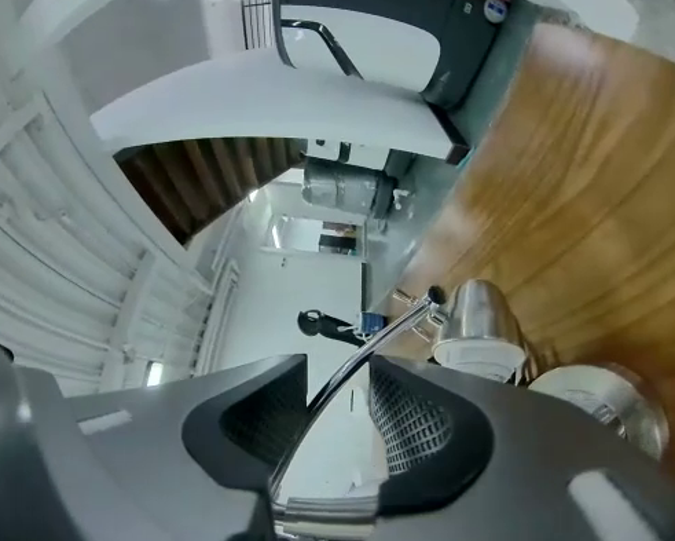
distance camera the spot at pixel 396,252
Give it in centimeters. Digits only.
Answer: 200
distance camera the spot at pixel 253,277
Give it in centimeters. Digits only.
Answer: 327
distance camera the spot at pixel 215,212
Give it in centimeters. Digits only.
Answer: 218
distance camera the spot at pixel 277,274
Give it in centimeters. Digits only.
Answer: 332
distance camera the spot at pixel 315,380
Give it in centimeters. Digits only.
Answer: 269
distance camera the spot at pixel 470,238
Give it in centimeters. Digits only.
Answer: 29
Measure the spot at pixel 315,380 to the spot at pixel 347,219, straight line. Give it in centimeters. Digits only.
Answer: 262
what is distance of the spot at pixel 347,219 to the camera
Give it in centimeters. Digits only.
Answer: 361
